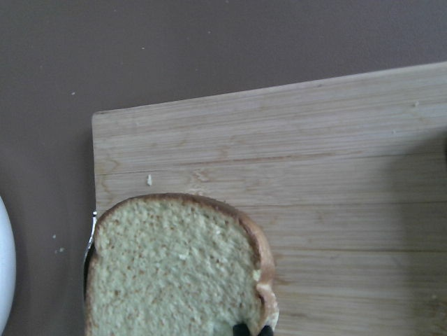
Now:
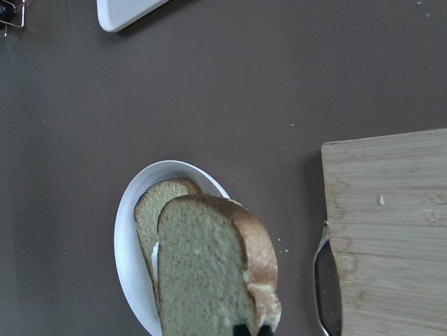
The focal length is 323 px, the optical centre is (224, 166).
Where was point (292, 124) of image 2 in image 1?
[73, 93]
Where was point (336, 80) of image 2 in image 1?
[120, 41]
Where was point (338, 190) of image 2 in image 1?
[107, 170]
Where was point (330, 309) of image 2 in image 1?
hidden
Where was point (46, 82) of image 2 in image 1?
out of view
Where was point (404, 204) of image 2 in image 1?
[171, 184]
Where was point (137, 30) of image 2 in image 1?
out of view
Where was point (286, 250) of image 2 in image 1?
[61, 250]
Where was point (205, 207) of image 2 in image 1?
moved
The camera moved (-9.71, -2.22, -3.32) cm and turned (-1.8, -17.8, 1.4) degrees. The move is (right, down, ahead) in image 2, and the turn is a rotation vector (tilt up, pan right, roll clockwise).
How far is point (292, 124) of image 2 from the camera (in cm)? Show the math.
Same point in image 1: (73, 93)
Lens distortion: small
Without the rotation = (73, 93) rotated by (1.8, 17.8, -1.4) degrees = (181, 91)
Shift in x = 181 − 292 = -111 px
Pixels from centre = 181 − 224 = -43 px
Depth = (focal length × move right − pixels from centre × move ahead) / shift = (323 × (-9.71) − (-43) × (-3.32)) / (-111) = (-3136.33 − 142.76) / (-111) = -3279.09 / (-111) = 29.5 cm
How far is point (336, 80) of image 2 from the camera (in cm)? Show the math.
Same point in image 1: (120, 41)
Lens distortion: small
Without the rotation = (120, 41) rotated by (1.8, 17.8, -1.4) degrees = (220, 37)
Shift in x = 220 − 336 = -116 px
Pixels from centre = 220 − 224 = -4 px
Depth = (focal length × move right − pixels from centre × move ahead) / shift = (323 × (-9.71) − (-4) × (-3.32)) / (-116) = (-3136.33 − 13.28) / (-116) = -3149.61 / (-116) = 27.2 cm
